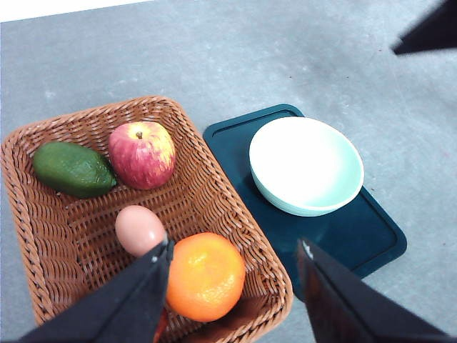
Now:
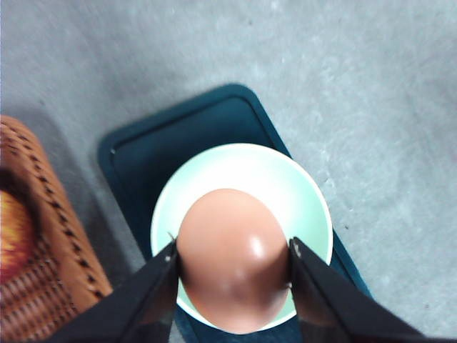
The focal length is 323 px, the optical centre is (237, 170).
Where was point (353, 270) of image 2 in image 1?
[381, 211]
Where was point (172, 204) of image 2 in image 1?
[258, 146]
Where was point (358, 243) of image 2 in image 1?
[383, 199]
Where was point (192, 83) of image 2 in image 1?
[258, 104]
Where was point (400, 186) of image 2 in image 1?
[407, 168]
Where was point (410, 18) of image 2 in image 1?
[395, 77]
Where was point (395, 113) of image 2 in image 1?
[395, 126]
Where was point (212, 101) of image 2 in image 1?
[272, 112]
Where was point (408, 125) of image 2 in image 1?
[405, 133]
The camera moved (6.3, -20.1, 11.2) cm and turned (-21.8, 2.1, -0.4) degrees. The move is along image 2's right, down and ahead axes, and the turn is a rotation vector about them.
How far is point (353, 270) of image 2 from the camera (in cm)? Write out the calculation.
In image 1: (381, 211)
Lens distortion: small
Without the rotation = (381, 211) rotated by (21.8, -2.1, 0.4) degrees = (370, 87)
Parallax in y = 87 - 270 = -183 px
Pixels from centre = 87 - 170 = -83 px
Depth = (focal length * move down - pixels from centre * move ahead) / parallax = (323 * (-20.1) - (-83) * 11.2) / (-183) = (-6492.3 - (-929.6)) / (-183) = -5562.7 / (-183) = 30.4 cm
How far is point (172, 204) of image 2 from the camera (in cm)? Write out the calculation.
In image 1: (258, 146)
Lens distortion: small
Without the rotation = (258, 146) rotated by (21.8, -2.1, 0.4) degrees = (248, 12)
Parallax in y = 12 - 204 = -192 px
Pixels from centre = 12 - 170 = -158 px
Depth = (focal length * move down - pixels from centre * move ahead) / parallax = (323 * (-20.1) - (-158) * 11.2) / (-192) = (-6492.3 - (-1769.6)) / (-192) = -4722.7 / (-192) = 24.6 cm
